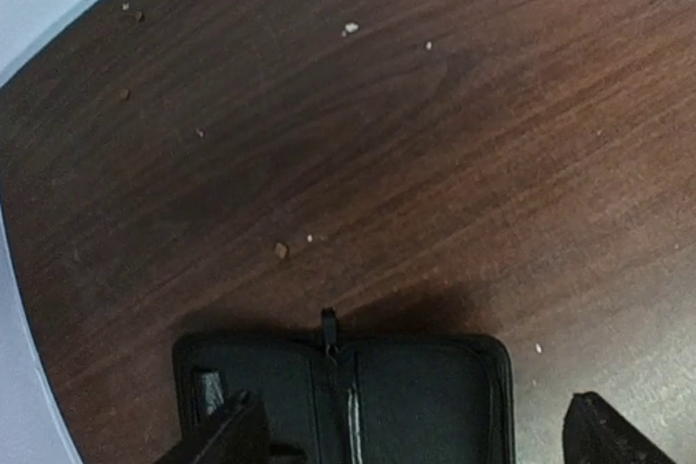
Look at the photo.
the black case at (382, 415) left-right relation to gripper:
Left.
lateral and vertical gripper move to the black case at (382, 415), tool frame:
Left by 2 cm, down by 14 cm.
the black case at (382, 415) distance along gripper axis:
11 cm.
